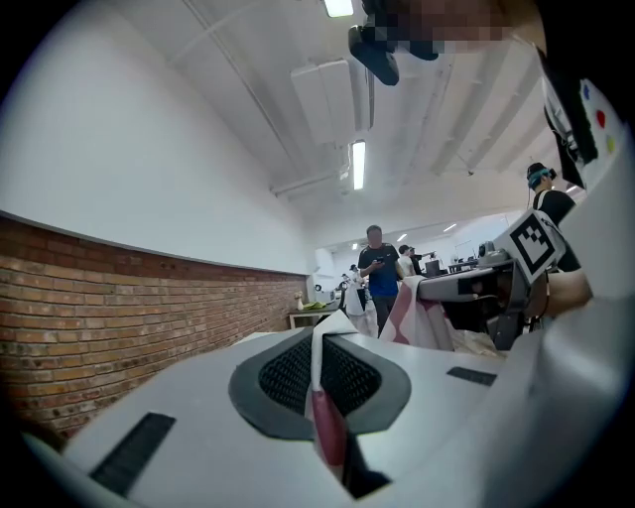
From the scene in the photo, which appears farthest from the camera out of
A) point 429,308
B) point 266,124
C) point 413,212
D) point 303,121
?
point 413,212

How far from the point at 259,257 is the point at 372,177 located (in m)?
3.190

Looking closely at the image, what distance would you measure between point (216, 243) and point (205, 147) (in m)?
0.940

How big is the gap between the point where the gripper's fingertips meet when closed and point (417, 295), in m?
0.139

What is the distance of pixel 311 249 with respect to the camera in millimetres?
3952

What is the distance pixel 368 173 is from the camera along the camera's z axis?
3.091 metres

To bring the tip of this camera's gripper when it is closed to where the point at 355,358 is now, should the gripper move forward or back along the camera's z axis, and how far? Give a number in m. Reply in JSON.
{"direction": "back", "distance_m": 0.042}

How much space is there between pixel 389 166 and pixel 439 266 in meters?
2.416

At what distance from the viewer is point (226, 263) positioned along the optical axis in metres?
1.195

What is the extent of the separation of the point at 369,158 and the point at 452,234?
5.406 metres

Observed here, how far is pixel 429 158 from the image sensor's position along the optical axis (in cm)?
269.5

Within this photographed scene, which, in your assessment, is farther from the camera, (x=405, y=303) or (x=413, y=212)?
(x=413, y=212)

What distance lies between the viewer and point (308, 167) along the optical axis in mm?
2656

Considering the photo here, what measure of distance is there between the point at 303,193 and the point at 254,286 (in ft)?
7.668

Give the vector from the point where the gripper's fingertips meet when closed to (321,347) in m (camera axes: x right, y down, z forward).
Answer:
(-0.003, 0.012, -0.016)

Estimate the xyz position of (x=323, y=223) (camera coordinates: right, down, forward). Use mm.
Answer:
(230, -846, 3998)

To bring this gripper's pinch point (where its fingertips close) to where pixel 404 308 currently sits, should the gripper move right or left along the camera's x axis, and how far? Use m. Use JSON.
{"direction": "right", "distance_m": 0.110}

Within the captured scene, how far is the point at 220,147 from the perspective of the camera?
1234mm

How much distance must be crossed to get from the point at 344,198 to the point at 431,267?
2721 mm

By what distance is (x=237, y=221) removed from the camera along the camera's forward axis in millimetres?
1433

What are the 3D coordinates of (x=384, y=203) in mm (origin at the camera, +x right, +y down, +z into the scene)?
(1835, -1358, 3656)

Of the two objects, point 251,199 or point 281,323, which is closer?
point 251,199

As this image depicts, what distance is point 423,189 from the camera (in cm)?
344.0

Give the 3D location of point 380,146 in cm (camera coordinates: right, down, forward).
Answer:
(123.0, -205.8, 233.5)

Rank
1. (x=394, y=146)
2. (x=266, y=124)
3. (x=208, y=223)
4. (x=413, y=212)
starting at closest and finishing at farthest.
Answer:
1. (x=208, y=223)
2. (x=266, y=124)
3. (x=394, y=146)
4. (x=413, y=212)

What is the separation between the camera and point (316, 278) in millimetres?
3925

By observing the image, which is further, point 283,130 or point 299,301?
point 299,301
